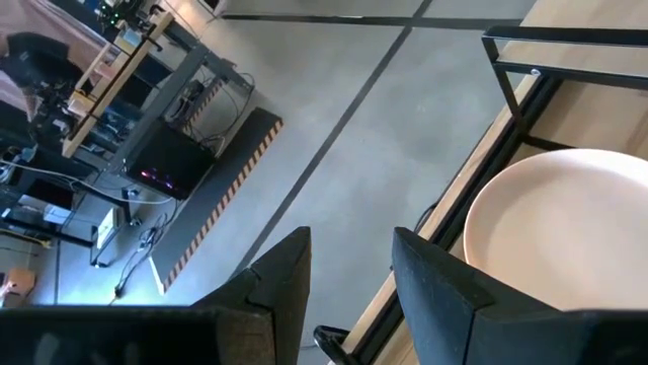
Should the jaws be shifted right to match up with the cream plate at pixel <567, 223>? Yes or no?
Yes
How far does the arm still need to advance before the fingertips are even with the cream plate at pixel <567, 223>?
Roughly 19.3 centimetres ahead of the tips.
